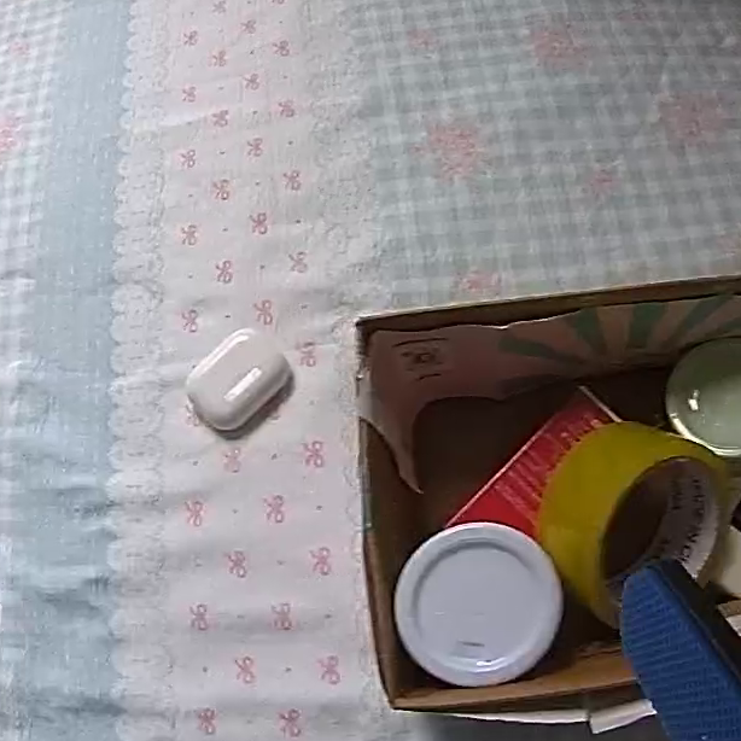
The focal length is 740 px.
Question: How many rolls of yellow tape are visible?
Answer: There is one roll of yellow tape.

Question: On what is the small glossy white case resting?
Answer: On the patterned fabric

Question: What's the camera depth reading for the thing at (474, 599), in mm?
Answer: 273

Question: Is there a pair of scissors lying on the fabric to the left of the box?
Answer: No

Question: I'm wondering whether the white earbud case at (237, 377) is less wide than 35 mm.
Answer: no

